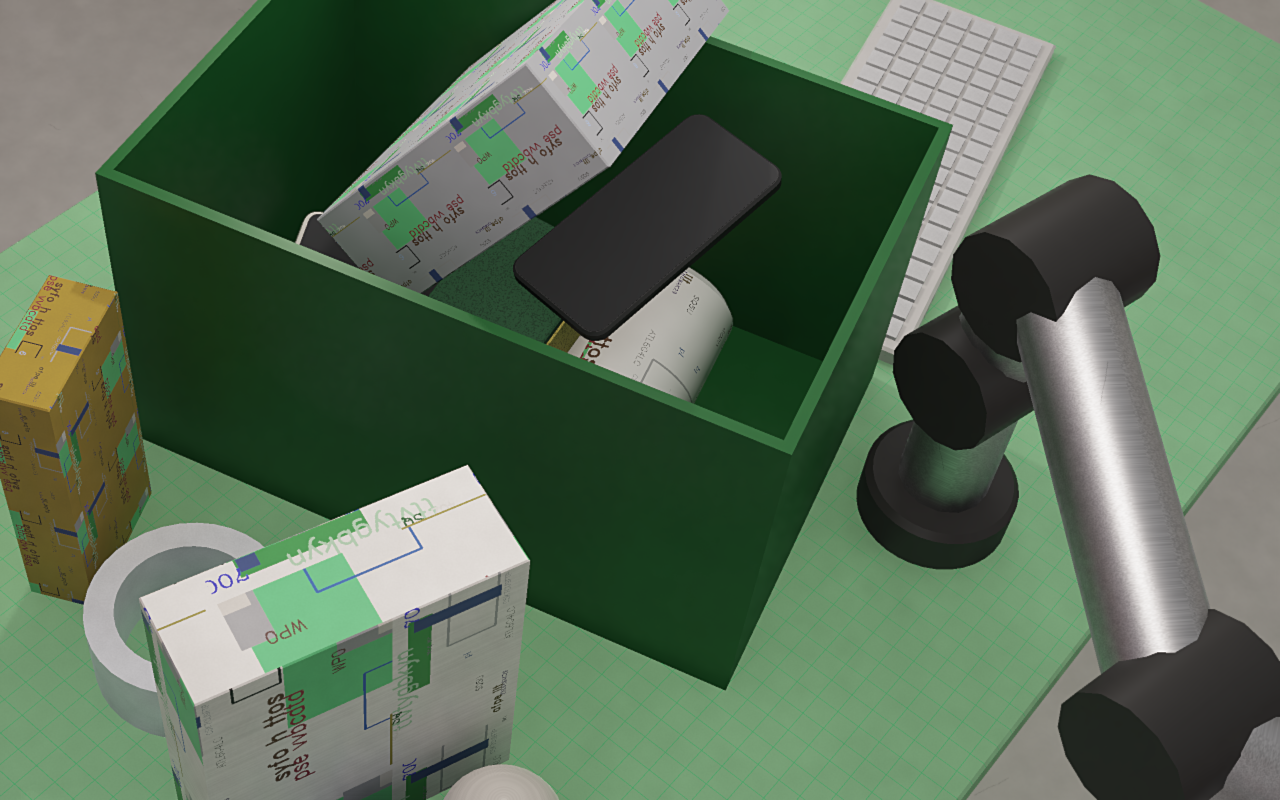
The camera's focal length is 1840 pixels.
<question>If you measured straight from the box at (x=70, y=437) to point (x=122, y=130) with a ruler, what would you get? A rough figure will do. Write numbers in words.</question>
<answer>one hundred fifty-seven centimetres</answer>
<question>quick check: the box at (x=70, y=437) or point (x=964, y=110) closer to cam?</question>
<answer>the box at (x=70, y=437)</answer>
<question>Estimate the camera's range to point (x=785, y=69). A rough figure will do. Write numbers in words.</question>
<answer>one hundred four centimetres</answer>
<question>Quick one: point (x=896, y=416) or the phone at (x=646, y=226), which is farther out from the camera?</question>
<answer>point (x=896, y=416)</answer>
